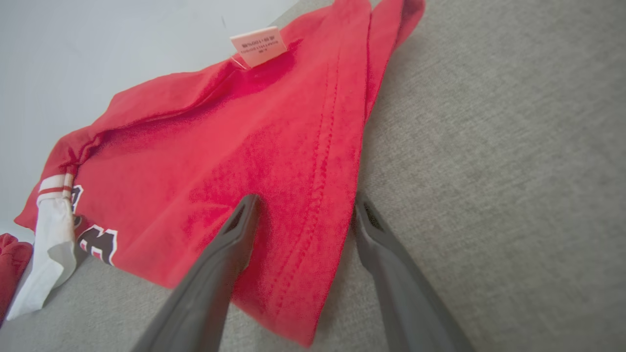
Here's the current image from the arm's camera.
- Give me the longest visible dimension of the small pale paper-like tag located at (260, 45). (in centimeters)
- 2.6 centimeters.
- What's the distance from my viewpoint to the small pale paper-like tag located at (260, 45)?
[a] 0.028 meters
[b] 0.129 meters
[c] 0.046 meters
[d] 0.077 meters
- b
